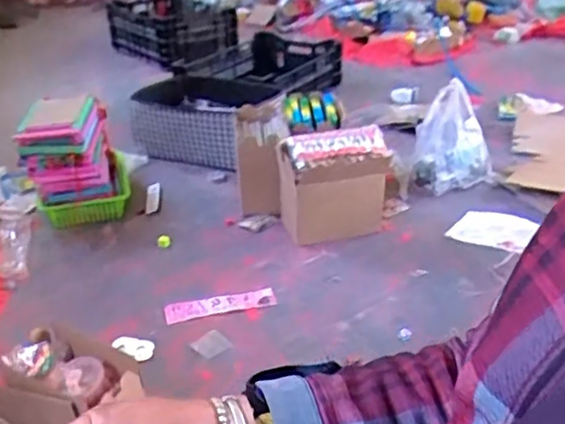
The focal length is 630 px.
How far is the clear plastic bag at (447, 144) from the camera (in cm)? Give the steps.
Edges: (453, 78), (453, 190)
Physical size ~ 30.9 cm
Size in the image = 190 - 78 = 112 px
Distance from the camera = focal length * physical size / size in the image = 630 * 30.9 / 112 = 173.8 cm
